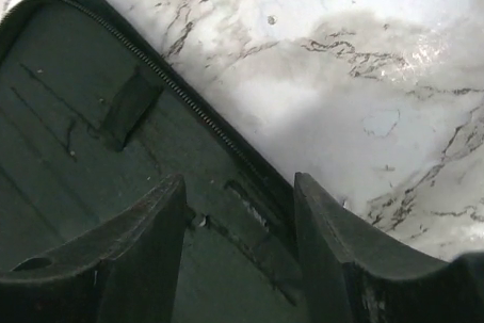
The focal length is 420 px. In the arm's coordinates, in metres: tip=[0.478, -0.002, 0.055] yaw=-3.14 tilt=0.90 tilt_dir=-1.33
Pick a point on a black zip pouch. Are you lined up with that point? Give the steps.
Black zip pouch: at (71, 117)
Going straight down, the gripper lands at: (263, 172)
Offset right in the picture ≈ -0.099 m
Offset up in the picture ≈ 0.025 m
Picture right, in the arm's axes = (cos(yaw), sin(yaw)) = (cos(-3.14), sin(-3.14)) = (-1.000, -0.002)
Picture up, in the arm's axes = (-sin(yaw), cos(yaw)) = (0.002, -1.000)
Move = offset right * picture right + offset up * picture up = -0.099 * (-1.000, -0.002) + 0.025 * (0.002, -1.000) = (0.099, -0.025) m
Goal = tip + move = (0.478, -0.002) + (0.099, -0.025) = (0.577, -0.027) m
Distance to move = sqrt(0.099^2 + (-0.025)^2) = 0.102 m
Lined up (within 0.02 m)? 0.102 >= 0.02, so no
